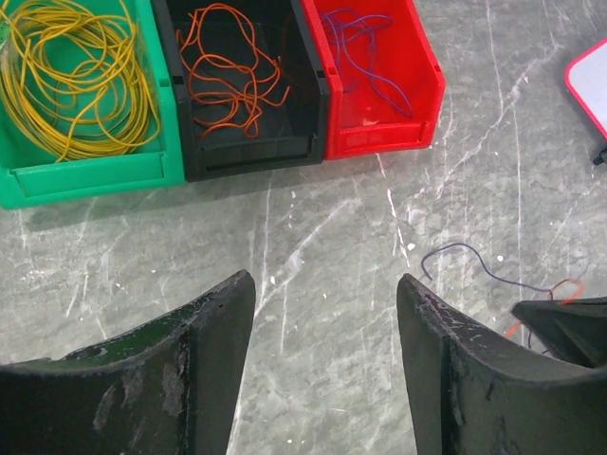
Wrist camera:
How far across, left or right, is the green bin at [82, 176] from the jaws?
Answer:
left 17.8 cm
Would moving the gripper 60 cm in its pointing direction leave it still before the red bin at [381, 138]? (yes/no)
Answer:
no
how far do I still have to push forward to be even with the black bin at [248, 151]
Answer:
18.1 cm
